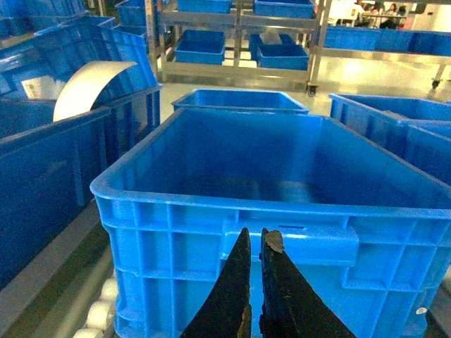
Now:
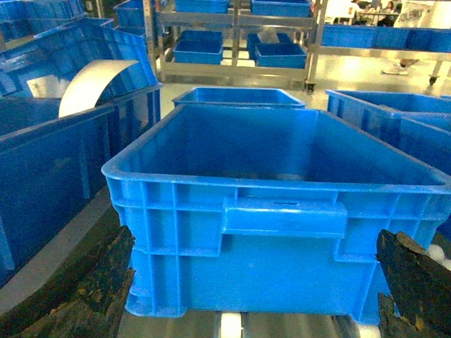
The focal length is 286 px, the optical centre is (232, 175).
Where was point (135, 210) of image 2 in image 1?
[127, 231]
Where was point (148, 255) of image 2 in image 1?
[140, 278]
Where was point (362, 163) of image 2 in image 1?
[370, 176]
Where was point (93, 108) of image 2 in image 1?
[88, 111]
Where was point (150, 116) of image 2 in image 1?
[149, 118]
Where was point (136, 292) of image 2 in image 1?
[127, 316]
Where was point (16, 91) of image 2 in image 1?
[10, 91]
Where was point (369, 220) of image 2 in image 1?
[382, 245]
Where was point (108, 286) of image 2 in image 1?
on the gripper
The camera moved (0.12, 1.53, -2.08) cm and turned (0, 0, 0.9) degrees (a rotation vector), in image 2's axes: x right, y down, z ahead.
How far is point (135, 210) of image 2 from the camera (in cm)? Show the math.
Match in image 1: (127, 231)
Lens distortion: small
With the camera's turn undone = (127, 231) rotated by (0, 0, -0.9) degrees = (128, 233)
Shift in y = 233 - 210 = 23 px
Pixels from centre = 233 - 175 = 58 px
Depth = (focal length * move down - pixels from centre * move ahead) / shift = (286 * 1.53 - 58 * (-2.08)) / 23 = (437.58 - (-120.64)) / 23 = 558.22 / 23 = 24.3 cm
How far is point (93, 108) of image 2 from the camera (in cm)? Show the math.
Match in image 1: (88, 111)
Lens distortion: small
With the camera's turn undone = (88, 111) rotated by (0, 0, -0.9) degrees = (87, 113)
Shift in x = 87 - 93 = -6 px, too small to triangulate
Estimated depth: about 52.5 cm
